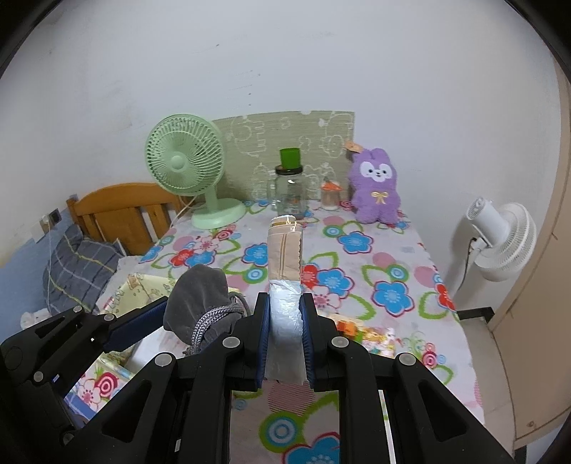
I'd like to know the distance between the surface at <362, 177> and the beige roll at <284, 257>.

My estimate is 19.7 inches.

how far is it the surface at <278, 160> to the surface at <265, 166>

Roughly 1.8 inches.

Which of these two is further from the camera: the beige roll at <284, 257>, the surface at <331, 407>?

The surface at <331, 407> is further.

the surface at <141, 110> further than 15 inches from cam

yes

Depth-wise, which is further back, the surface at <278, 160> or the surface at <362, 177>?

The surface at <278, 160> is further.

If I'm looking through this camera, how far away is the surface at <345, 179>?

I'd say 25.2 inches.

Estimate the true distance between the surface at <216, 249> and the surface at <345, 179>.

The distance is about 17.0 inches.

